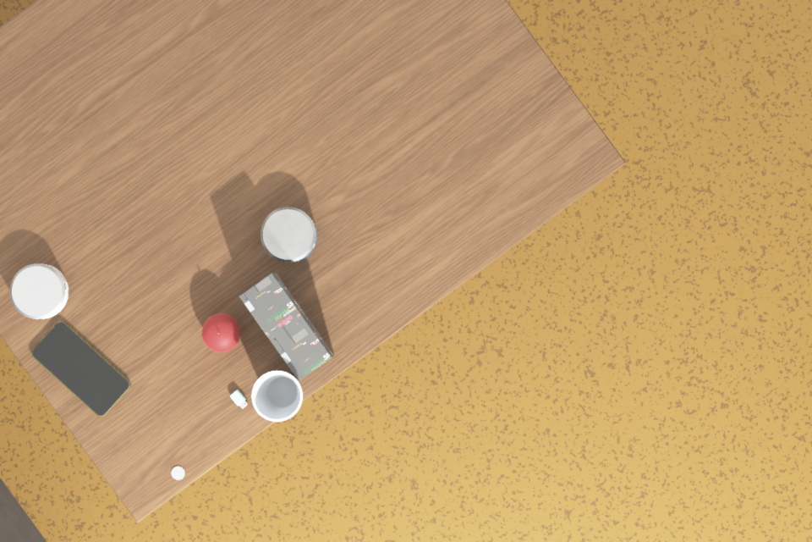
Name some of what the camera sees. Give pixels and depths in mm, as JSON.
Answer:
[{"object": "can", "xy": [288, 235], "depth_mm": 2581}]

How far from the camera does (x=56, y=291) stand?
2.58m

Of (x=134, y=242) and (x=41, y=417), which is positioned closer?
(x=134, y=242)

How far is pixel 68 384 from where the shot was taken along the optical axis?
2605 millimetres

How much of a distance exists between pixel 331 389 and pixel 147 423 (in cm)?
66.8

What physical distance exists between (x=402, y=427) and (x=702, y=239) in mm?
678

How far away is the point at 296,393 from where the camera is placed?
2.61 meters

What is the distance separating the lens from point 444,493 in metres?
3.23

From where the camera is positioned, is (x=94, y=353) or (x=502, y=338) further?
(x=502, y=338)

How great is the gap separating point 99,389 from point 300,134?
50.2cm

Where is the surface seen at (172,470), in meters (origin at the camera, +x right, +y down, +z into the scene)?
(-0.360, 0.308, 2.610)

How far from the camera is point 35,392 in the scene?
3230 mm

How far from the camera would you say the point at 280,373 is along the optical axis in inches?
98.72

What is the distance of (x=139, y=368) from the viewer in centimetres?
261.4

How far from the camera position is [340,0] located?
2.62m

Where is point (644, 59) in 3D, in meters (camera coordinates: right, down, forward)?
(0.458, -0.405, 3.236)

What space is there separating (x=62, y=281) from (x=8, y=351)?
703 millimetres
